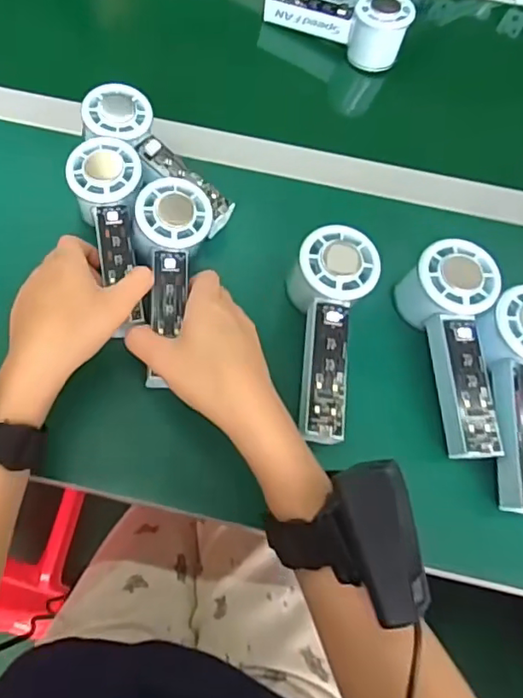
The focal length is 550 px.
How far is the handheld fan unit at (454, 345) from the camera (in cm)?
41.2
